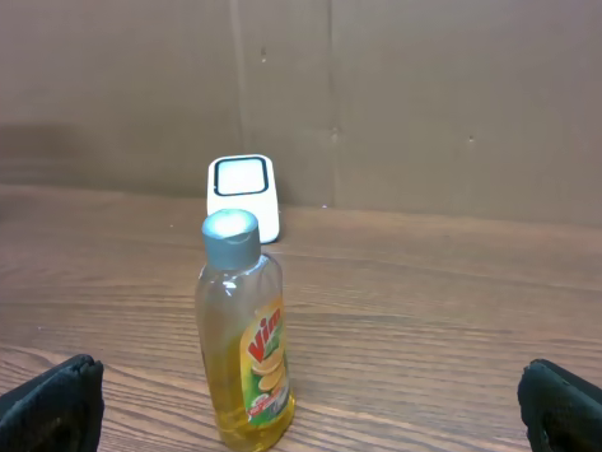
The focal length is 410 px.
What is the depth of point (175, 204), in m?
0.69
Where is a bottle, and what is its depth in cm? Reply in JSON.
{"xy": [241, 311], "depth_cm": 23.4}
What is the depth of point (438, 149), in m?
0.58
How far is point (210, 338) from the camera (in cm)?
24.4
